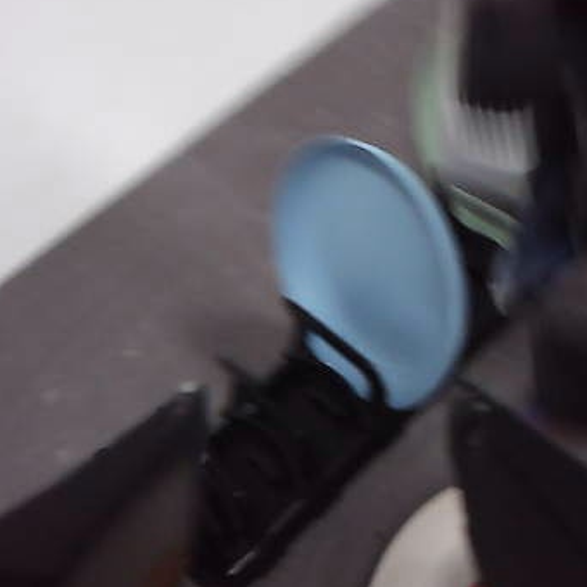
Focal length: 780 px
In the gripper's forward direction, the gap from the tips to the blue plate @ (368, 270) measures 41.2 cm.
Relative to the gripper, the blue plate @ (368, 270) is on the right.
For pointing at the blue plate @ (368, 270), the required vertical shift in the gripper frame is down.
